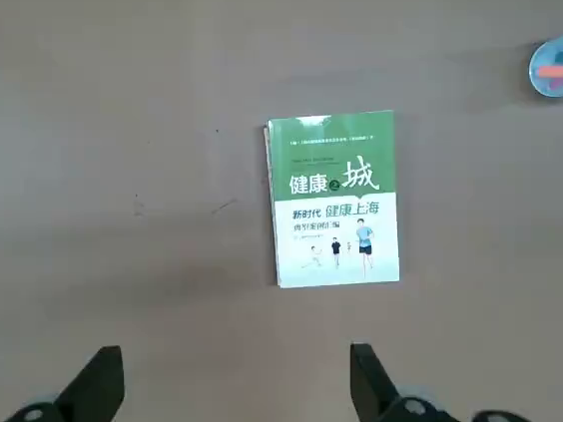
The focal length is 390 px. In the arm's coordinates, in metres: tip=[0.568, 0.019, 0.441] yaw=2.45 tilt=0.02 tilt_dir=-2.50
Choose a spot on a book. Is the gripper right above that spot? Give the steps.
Book: at (331, 162)
Where the gripper would land: (255, 218)
Offset right in the image ≈ 0.108 m
Offset up in the image ≈ 0.083 m
Image right, in the arm's axes = (cos(yaw), sin(yaw)) = (cos(2.45), sin(2.45)) = (-0.770, 0.638)
Image up, in the arm's axes = (-sin(yaw), cos(yaw)) = (-0.638, -0.770)
Move = offset right × image right + offset up × image up = 0.108 × (-0.770, 0.638) + 0.083 × (-0.638, -0.770) = (-0.136, 0.005) m
New position = tip + move = (0.568, 0.019) + (-0.136, 0.005) = (0.432, 0.024) m
Distance to move = √((-0.136)² + 0.005²) = 0.136 m
Lined up (within 0.02 m)? 0.136 ≥ 0.02, so no
